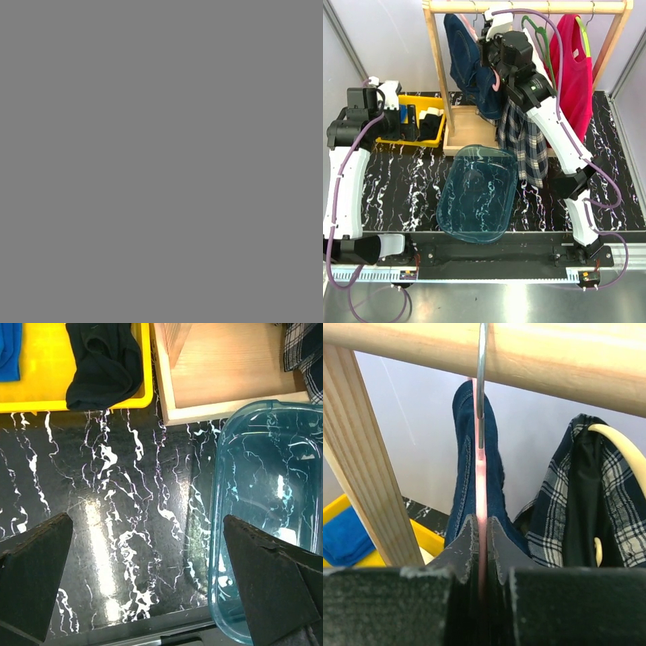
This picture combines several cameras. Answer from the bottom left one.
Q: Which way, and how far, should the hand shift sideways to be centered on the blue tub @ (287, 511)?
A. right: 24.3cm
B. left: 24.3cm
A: A
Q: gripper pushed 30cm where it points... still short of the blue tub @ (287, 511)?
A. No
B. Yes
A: A
